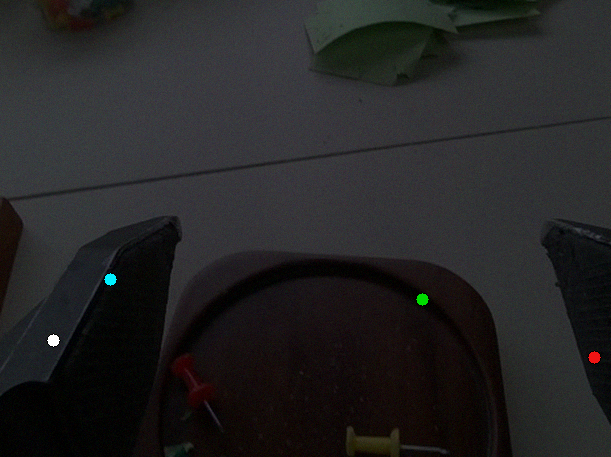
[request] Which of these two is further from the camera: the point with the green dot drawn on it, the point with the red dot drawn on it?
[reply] the point with the green dot drawn on it
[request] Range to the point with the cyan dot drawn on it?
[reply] 2.7 in
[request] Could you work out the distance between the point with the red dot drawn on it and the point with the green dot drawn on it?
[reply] 3.2 in
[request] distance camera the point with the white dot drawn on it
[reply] 2.4 in
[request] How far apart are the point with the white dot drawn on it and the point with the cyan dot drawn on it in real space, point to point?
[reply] 0.5 in
